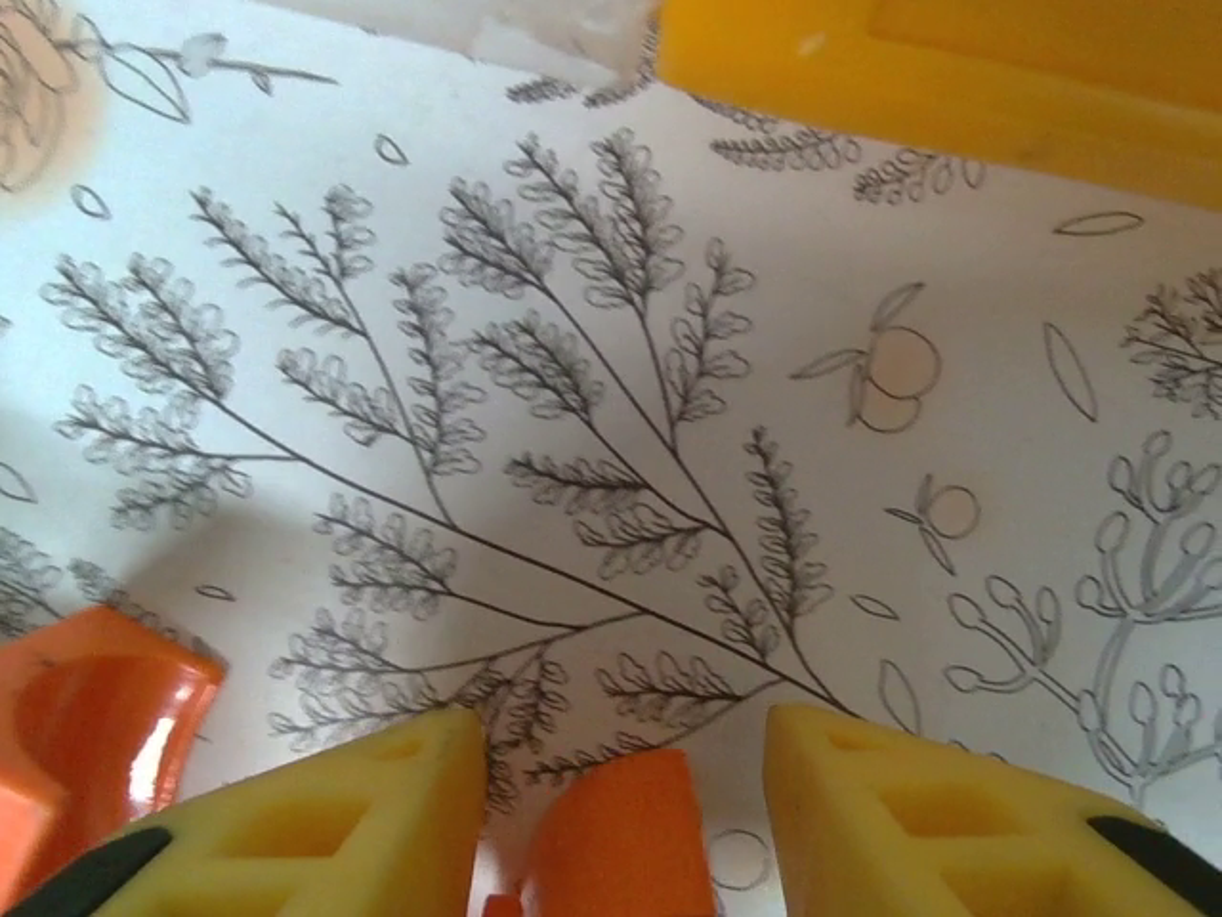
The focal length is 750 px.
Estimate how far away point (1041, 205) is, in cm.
9.2
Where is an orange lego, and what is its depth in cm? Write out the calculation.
Location: (615, 841)
Endpoints: (537, 832), (703, 832)
Size in pixels = 703 - 537 = 166 px
Actual size ~ 2.2 cm
Distance from the camera = focal length * actual size / size in pixels = 750 * 2.2 / 166 = 9.9 cm
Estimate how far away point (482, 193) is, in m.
0.091
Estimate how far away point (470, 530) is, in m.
0.096
